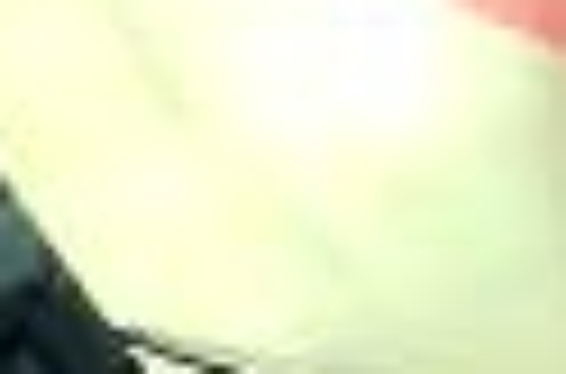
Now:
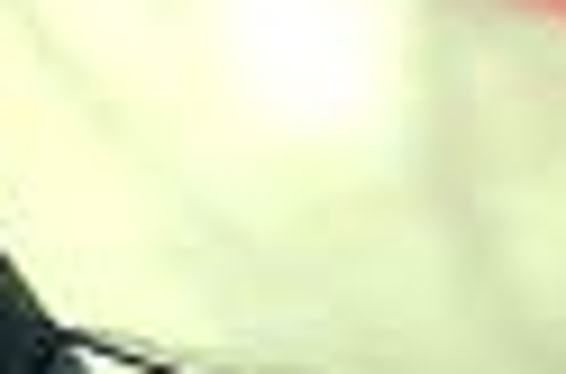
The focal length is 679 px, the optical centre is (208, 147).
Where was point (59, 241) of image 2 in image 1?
[118, 251]
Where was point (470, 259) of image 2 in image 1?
[503, 256]
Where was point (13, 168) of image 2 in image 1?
[75, 184]
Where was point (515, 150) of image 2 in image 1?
[539, 147]
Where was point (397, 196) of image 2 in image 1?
[428, 195]
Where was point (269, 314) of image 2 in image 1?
[315, 314]
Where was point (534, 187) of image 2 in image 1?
[560, 182]
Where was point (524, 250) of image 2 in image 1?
[556, 246]
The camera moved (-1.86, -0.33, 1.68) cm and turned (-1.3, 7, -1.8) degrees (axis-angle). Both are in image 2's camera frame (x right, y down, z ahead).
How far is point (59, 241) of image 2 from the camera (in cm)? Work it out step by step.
Same point in image 1: (118, 251)
Lens distortion: small
Without the rotation = (118, 251) rotated by (1.3, -7, 1.8) degrees = (29, 233)
Disparity in x = 29 − 59 = -30 px
Pixels from centre = 29 − 208 = -179 px
Depth = (focal length × move right − pixels from centre × move ahead) ÷ disparity = (679 × (-1.86) − (-179) × 1.68) ÷ (-30) = (-1262.94 − (-300.72)) ÷ (-30) = -962.22 ÷ (-30) = 32.1 cm
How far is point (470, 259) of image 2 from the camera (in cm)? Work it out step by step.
Same point in image 1: (503, 256)
Lens distortion: too large to triangulate
Depth by eye ≈ 26.1 cm
